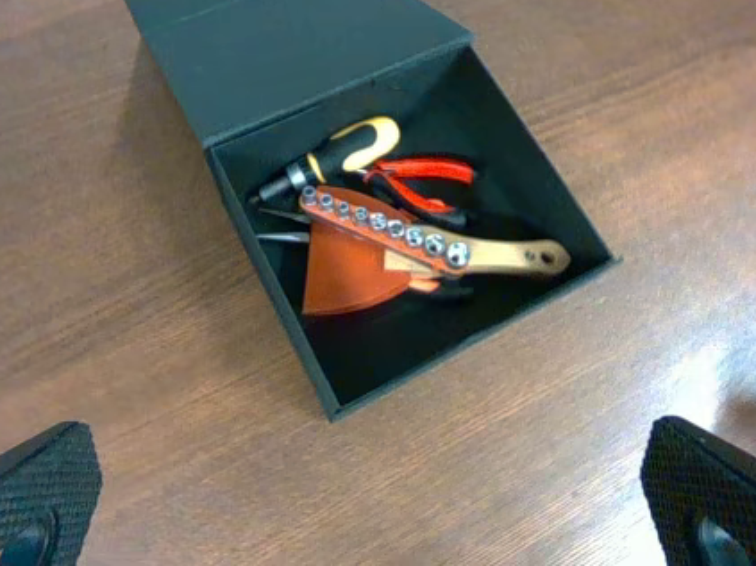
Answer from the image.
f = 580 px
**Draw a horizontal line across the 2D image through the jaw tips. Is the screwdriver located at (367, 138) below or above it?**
Above

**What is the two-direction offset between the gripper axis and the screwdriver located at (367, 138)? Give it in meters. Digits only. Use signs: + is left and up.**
[0.006, -0.040]

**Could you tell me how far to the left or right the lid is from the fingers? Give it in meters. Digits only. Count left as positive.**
0.081

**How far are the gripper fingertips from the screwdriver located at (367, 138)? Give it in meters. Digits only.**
0.334

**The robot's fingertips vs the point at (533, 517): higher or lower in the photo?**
Higher

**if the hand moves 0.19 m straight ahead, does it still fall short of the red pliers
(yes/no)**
Yes

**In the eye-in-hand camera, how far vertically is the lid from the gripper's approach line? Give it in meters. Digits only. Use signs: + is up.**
0.030

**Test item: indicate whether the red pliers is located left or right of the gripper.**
right

